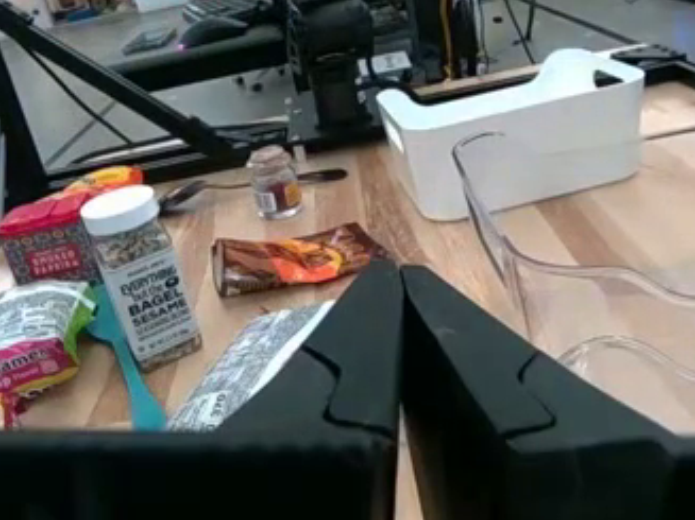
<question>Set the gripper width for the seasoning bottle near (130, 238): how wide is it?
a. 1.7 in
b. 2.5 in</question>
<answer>a.</answer>
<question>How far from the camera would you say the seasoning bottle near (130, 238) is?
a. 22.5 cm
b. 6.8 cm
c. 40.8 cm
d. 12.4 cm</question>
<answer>c.</answer>
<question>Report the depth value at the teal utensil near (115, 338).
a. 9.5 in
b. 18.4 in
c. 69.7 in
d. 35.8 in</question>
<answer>b.</answer>
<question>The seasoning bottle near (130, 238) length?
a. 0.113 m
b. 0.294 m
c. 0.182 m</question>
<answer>a.</answer>
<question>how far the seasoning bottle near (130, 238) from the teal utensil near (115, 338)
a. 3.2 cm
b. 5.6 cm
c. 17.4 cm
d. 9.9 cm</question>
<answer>d.</answer>
